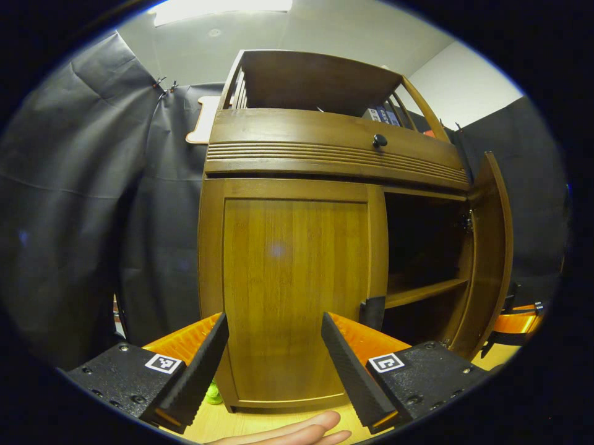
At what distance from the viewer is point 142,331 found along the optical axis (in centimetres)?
43.6

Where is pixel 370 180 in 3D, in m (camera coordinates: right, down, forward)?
(0.122, -0.078, 0.305)

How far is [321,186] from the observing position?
28.0cm

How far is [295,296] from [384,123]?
40.2 centimetres

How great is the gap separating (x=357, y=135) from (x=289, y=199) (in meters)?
0.196

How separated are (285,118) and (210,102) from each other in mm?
785

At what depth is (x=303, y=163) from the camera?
28.2 cm

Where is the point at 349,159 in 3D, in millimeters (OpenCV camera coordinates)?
(87, -116, 298)

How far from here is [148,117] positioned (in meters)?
0.593

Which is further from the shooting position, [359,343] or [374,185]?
[374,185]

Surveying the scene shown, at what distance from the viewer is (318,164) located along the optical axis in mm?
286

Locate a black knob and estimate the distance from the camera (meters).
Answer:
[378, 141], 0.301 meters

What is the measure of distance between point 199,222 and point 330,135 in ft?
0.863

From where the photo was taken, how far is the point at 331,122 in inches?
12.49

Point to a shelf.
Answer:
(424, 292)

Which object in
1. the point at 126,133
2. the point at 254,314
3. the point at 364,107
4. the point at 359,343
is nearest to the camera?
the point at 359,343

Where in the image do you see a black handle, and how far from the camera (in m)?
[373, 311], 0.249 m

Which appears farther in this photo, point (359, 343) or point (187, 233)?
point (187, 233)

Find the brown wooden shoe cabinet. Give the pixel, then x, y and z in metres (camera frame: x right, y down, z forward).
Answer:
[313,154], at (0.027, -0.119, 0.290)

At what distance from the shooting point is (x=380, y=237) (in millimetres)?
287

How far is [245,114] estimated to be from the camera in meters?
0.294
